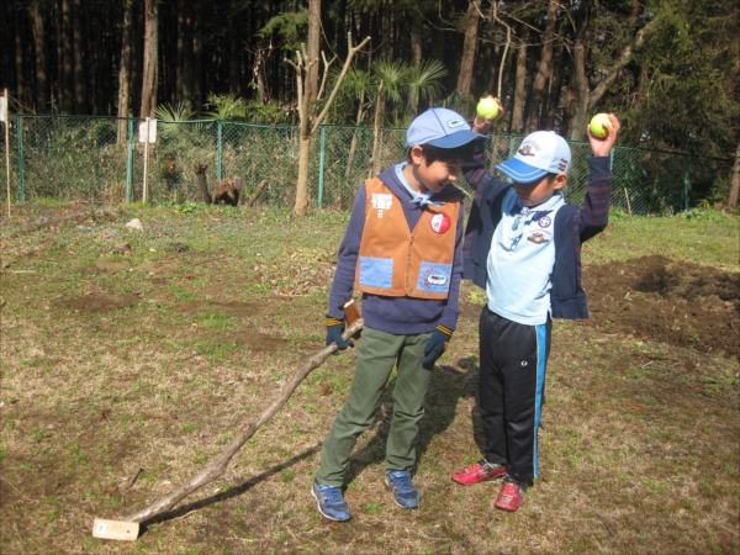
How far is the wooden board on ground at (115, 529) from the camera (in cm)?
313.7
